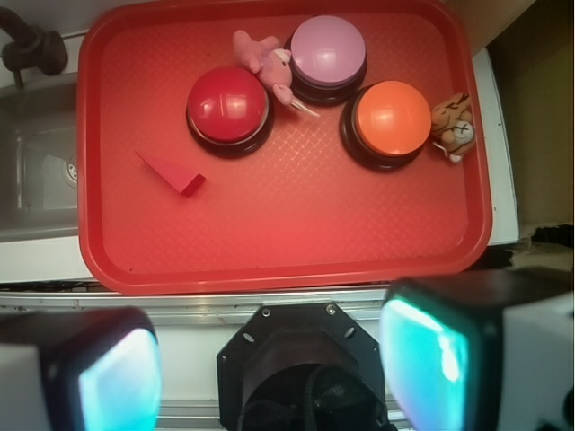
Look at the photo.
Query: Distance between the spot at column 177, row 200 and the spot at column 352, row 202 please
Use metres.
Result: 0.175 metres
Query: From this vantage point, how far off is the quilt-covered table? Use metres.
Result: I can't find the quilt-covered table in this picture.
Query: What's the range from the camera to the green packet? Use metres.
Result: No green packet in view, so I can't say.
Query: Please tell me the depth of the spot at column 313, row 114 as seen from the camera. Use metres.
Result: 0.288 metres
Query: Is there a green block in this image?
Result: Nope
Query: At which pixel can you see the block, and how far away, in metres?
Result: column 172, row 173, 0.277 metres
